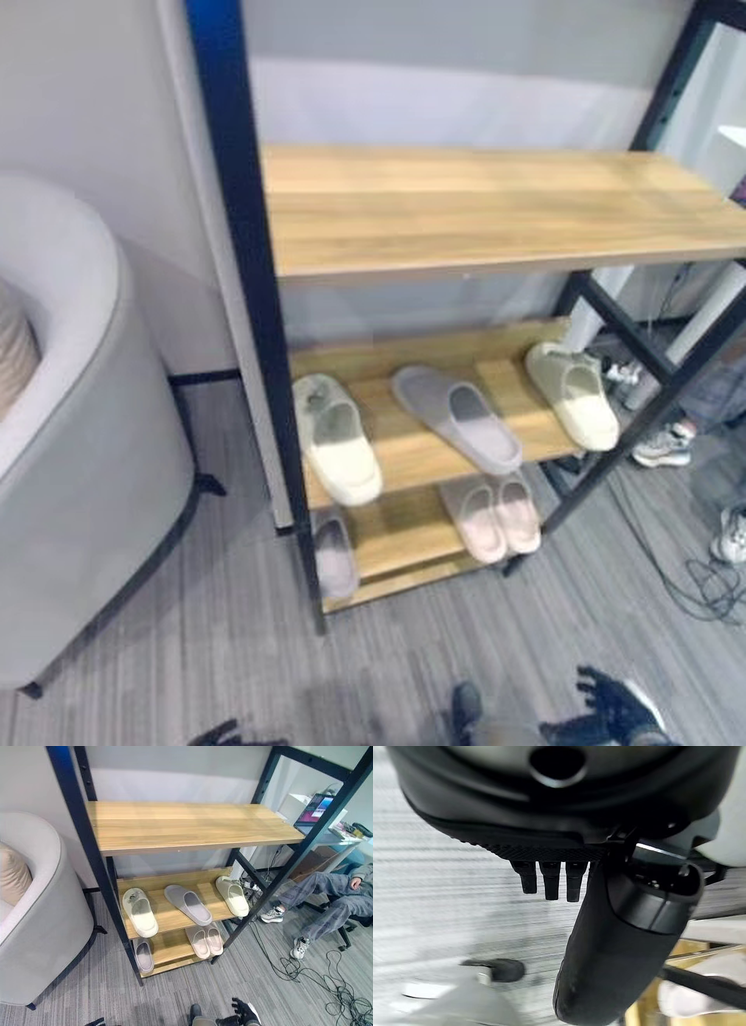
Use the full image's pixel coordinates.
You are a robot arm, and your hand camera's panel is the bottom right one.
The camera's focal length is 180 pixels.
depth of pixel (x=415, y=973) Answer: 487 millimetres
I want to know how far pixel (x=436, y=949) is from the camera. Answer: 501 millimetres
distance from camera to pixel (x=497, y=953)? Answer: 529 millimetres
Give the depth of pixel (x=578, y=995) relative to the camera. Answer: 81 millimetres
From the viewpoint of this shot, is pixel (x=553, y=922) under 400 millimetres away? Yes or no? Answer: no
